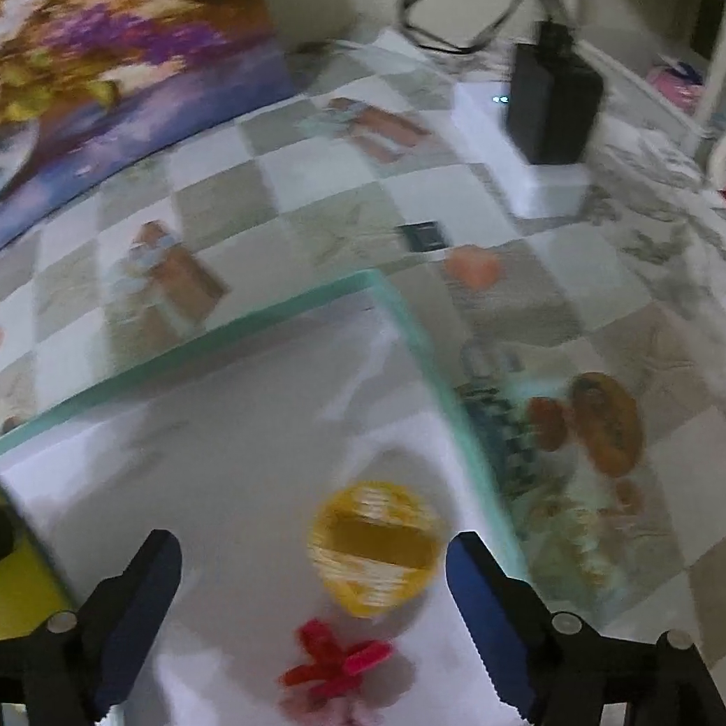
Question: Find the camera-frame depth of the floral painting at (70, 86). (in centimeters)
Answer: 21.3 centimeters

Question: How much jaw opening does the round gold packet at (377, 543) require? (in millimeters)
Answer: 50 millimeters

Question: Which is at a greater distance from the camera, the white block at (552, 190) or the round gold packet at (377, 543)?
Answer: The white block

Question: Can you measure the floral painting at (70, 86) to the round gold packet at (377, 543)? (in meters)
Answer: 0.369 meters

